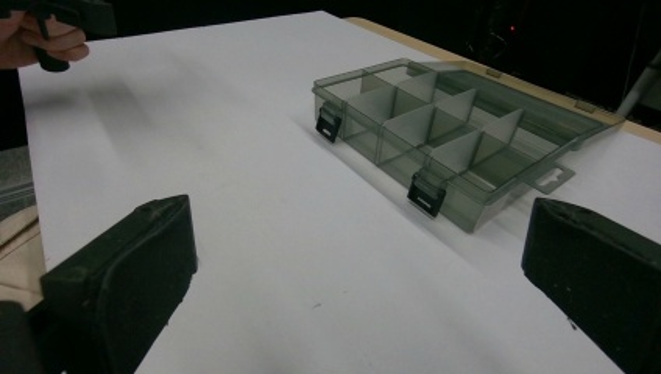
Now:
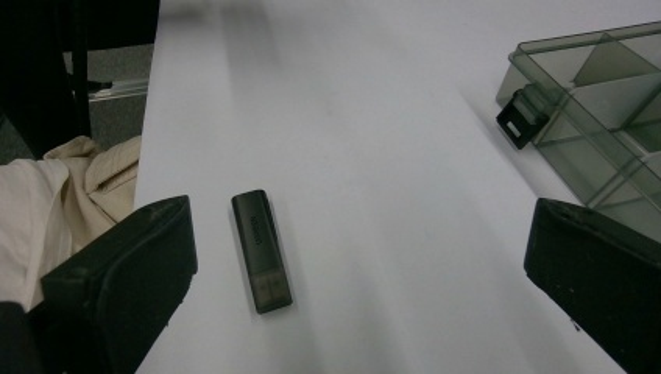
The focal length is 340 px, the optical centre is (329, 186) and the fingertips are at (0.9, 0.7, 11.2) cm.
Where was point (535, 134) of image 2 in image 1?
[338, 131]
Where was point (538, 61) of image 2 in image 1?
[330, 90]
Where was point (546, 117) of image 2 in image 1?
[339, 119]
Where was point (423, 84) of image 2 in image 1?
[264, 118]
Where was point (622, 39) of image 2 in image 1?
[375, 73]
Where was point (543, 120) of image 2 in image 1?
[338, 121]
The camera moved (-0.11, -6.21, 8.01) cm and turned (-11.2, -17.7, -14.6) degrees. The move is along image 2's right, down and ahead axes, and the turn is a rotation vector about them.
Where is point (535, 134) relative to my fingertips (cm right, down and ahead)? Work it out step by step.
Match in image 1: (338, 131)
Lens distortion: small
With the camera's turn undone = (338, 131) rotated by (11.2, 17.7, 14.6) degrees = (475, 73)
Shift in y = 73 − 134 = -61 px
Pixels from centre = 73 − 186 = -113 px
Depth = (focal length × move down − pixels from centre × move ahead) / shift = (340 × (-6.21) − (-113) × 8.01) / (-61) = (-2111.4 − (-905.13)) / (-61) = -1206.27 / (-61) = 19.8 cm
Right of the camera = (x − centre x) × depth / focal length = (535 − 329) × 19.8 / 340 = 12.0 cm
Down from the camera = (y − centre y) × depth / focal length = (134 − 186) × 19.8 / 340 = -3.0 cm
Offset = (right, down, depth) − fingertips = (12.0, -3.0, 19.8) − (0.9, 0.7, 11.2) = (11.1, -3.7, 8.6) cm
Would closing now pinch that exact spot? no
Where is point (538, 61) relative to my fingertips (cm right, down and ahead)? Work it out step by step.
Match in image 1: (330, 90)
Lens distortion: small
With the camera's turn undone = (330, 90) rotated by (11.2, 17.7, 14.6) degrees = (480, 23)
Shift in x = 480 − 538 = -58 px
Pixels from centre = 480 − 329 = 151 px
Depth = (focal length × move right − pixels from centre × move ahead) / shift = (340 × (-0.11) − 151 × 8.01) / (-58) = (-37.4 − 1209.51) / (-58) = -1246.91 / (-58) = 21.5 cm
Right of the camera = (x − centre x) × depth / focal length = (538 − 329) × 21.5 / 340 = 13.2 cm
Down from the camera = (y − centre y) × depth / focal length = (61 − 186) × 21.5 / 340 = -7.9 cm
Offset = (right, down, depth) − fingertips = (13.2, -7.9, 21.5) − (0.9, 0.7, 11.2) = (12.3, -8.6, 10.3) cm
Would closing now pinch that exact spot? no
